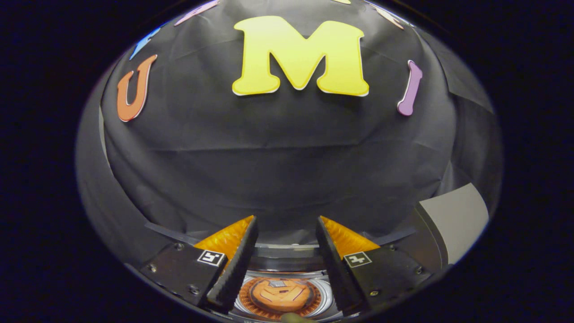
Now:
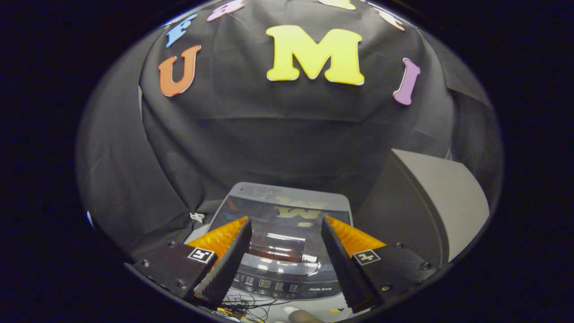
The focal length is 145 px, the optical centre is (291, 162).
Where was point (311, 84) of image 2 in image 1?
[298, 97]
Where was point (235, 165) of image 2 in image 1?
[210, 202]
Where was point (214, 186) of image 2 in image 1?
[194, 219]
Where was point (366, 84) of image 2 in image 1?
[369, 95]
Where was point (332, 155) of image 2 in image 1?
[325, 185]
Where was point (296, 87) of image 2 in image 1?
[276, 103]
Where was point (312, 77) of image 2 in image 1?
[299, 87]
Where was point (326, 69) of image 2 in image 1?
[318, 75]
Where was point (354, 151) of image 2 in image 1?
[350, 177]
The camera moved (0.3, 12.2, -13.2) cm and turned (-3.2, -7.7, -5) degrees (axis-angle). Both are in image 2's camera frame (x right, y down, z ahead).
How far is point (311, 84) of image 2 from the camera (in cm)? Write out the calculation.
Match in image 1: (298, 97)
Lens distortion: too large to triangulate
Estimated depth ≈ 44.8 cm
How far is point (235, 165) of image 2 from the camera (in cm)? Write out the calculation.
Match in image 1: (210, 202)
Lens distortion: too large to triangulate
Estimated depth ≈ 72.4 cm
